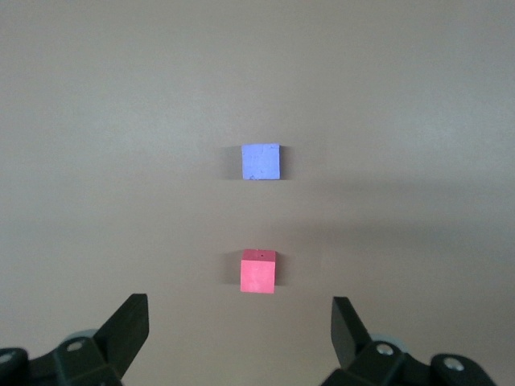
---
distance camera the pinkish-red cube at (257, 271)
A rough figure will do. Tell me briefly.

It's about 55 cm away.

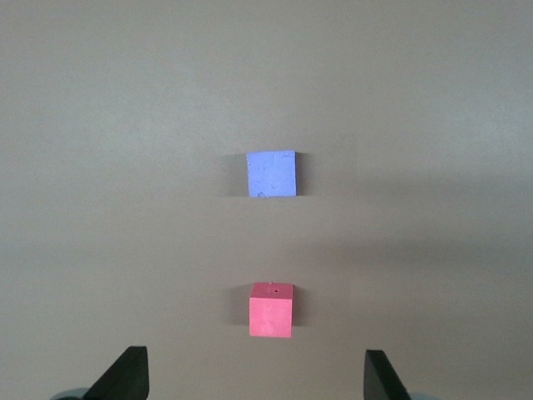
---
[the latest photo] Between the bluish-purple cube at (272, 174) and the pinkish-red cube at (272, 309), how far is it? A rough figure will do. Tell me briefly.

Roughly 19 cm.

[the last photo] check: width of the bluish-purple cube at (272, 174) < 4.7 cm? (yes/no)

No.

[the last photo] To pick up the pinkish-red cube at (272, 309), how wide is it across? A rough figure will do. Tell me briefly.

6 cm or so.

